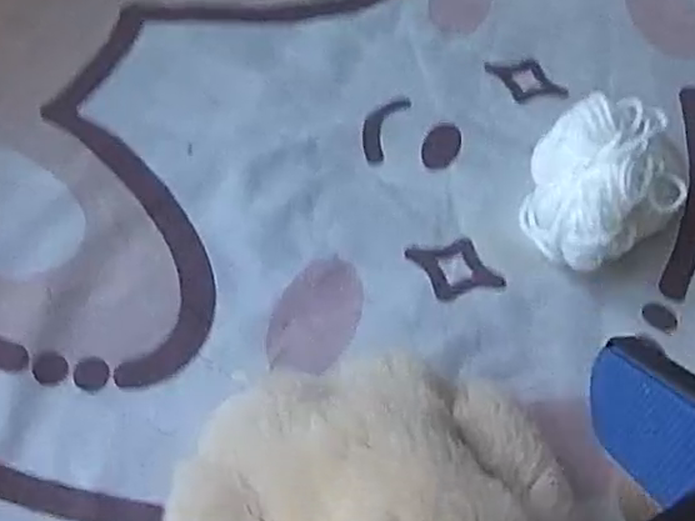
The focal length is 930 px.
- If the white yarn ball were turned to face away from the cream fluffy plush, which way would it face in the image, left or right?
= right
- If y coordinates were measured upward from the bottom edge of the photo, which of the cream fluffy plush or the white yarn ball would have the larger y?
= the white yarn ball
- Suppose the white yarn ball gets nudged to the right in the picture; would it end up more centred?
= no
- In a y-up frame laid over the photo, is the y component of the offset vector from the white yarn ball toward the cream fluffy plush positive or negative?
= negative
